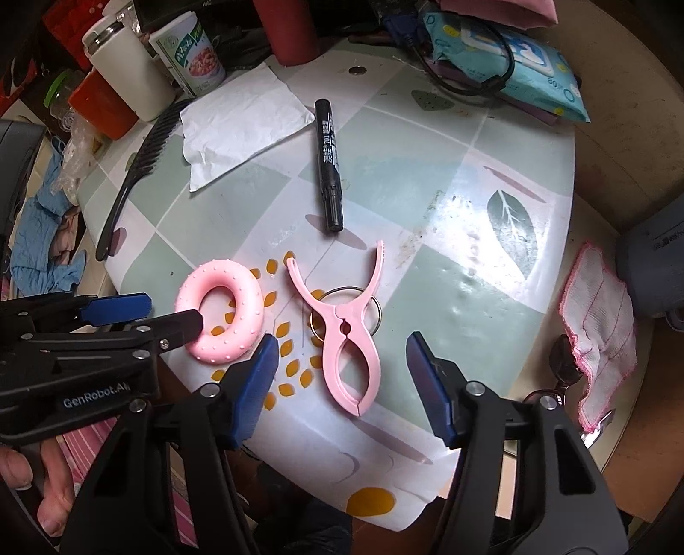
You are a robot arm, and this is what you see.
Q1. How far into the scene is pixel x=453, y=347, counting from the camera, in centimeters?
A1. About 13.7 cm from the camera.

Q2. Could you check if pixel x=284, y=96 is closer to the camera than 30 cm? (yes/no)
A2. yes

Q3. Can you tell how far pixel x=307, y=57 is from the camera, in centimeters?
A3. Its depth is about 23.0 cm.

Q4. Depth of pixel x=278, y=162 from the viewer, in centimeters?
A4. I'd estimate 19.2 cm.

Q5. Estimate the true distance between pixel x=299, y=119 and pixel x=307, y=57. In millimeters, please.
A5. It's about 123 mm.

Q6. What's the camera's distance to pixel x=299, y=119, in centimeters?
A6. Approximately 20.0 cm.

